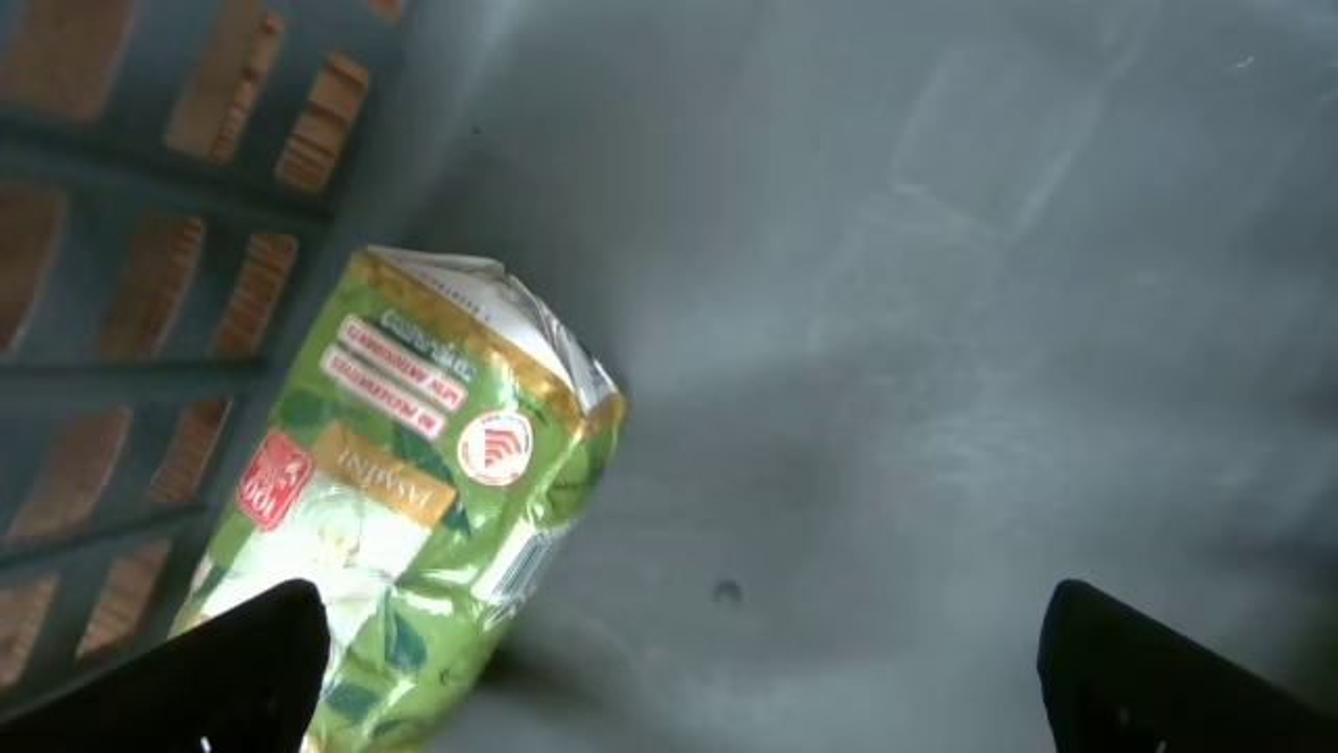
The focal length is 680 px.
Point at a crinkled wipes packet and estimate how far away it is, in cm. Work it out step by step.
Pixel: (433, 450)
Edges: (268, 433), (536, 580)
Span in pixels = √((536 - 268)² + (580 - 433)²) = 306 px
Actual span ≈ 5.5 cm
Depth = focal length × actual span / span in pixels = 680 × 5.5 / 306 = 12.2 cm
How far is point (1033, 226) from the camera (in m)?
0.144
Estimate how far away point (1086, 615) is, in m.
0.079
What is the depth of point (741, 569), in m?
0.159
